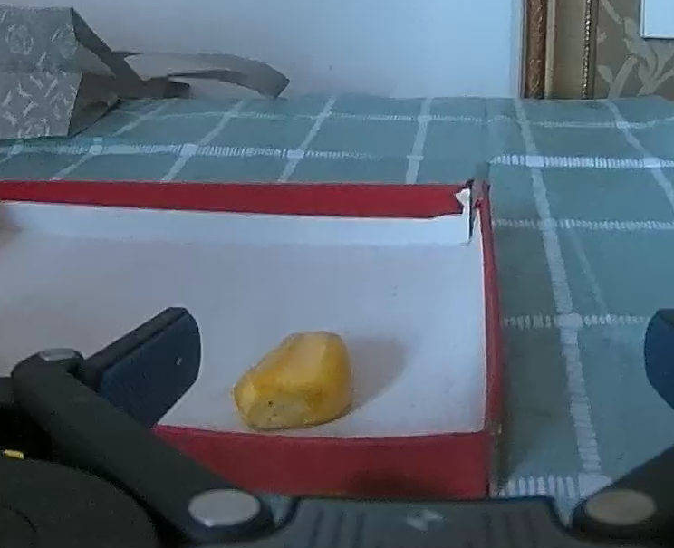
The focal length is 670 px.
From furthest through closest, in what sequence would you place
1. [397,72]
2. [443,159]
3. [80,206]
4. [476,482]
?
1. [397,72]
2. [443,159]
3. [80,206]
4. [476,482]

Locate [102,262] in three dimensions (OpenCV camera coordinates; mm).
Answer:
(-137, -3, 379)

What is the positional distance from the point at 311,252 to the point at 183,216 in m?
0.082

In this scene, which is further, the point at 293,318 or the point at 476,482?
the point at 293,318

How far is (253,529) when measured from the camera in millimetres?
62

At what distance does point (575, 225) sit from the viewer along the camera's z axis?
0.397 metres

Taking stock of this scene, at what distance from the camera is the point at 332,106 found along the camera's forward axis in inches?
25.15

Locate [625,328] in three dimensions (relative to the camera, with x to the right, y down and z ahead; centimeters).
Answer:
(13.5, 2.9, 30.1)

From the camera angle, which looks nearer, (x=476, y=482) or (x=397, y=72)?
(x=476, y=482)

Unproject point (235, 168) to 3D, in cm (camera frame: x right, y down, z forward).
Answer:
(-7.8, -7.8, 50.8)

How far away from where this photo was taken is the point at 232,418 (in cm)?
26.5

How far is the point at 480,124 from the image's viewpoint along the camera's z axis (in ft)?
1.885

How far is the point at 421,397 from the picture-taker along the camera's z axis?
270mm

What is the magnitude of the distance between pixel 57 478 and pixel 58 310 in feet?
0.970

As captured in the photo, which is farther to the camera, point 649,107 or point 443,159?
point 649,107

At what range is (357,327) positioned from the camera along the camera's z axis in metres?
0.315

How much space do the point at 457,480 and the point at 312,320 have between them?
129mm

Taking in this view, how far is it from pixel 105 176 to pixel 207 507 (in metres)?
0.482

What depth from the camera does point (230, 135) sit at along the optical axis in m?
0.577

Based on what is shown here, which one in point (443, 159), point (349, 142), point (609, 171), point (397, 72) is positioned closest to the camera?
point (609, 171)

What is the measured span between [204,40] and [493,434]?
74.8 centimetres

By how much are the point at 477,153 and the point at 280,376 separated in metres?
0.320

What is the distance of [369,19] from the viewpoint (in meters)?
0.786
